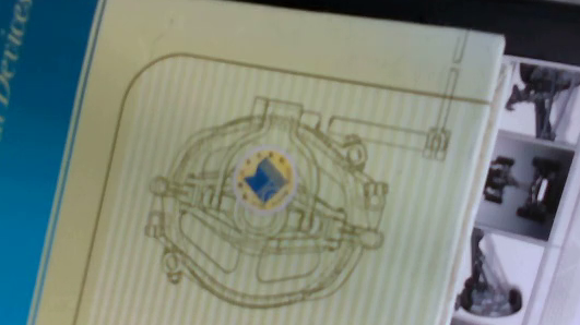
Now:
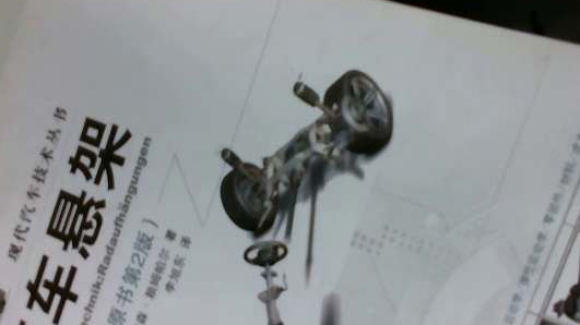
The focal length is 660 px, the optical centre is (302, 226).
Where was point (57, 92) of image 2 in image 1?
out of view
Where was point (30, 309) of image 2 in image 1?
out of view
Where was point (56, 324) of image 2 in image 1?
out of view
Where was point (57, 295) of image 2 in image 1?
out of view
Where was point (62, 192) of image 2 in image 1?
out of view
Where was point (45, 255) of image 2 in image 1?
out of view
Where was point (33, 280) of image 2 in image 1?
out of view
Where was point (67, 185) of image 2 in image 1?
out of view
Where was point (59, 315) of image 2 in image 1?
out of view
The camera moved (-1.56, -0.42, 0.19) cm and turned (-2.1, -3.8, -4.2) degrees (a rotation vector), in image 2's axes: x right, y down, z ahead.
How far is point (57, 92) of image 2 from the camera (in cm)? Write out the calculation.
In image 1: out of view, so can't triangulate
Depth by eye ≈ 24.4 cm
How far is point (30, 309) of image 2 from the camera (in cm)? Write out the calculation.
In image 1: out of view, so can't triangulate
Depth by eye ≈ 24.5 cm
